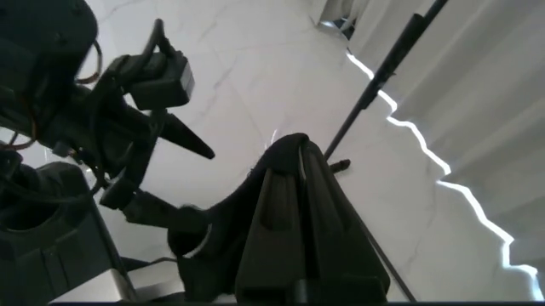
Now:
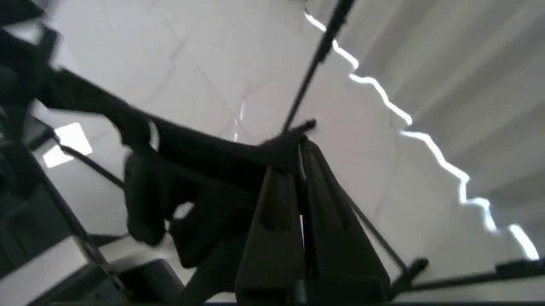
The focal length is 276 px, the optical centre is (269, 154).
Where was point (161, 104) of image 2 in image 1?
[200, 131]
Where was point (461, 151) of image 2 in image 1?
[506, 211]
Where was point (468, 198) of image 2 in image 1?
[513, 264]
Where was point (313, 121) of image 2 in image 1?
[348, 161]
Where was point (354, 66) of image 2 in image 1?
[393, 109]
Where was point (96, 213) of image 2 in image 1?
[127, 232]
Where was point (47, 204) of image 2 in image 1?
[92, 233]
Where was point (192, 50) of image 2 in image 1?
[234, 81]
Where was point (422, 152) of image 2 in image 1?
[460, 205]
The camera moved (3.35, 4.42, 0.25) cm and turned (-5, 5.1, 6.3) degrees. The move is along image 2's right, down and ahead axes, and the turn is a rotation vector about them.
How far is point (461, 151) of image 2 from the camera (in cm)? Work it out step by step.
Match in image 1: (506, 211)
Lens distortion: too large to triangulate
Depth by eye ~ 128.8 cm
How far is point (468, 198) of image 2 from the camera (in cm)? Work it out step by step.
Match in image 1: (513, 264)
Lens distortion: too large to triangulate
Depth by eye ~ 128.9 cm
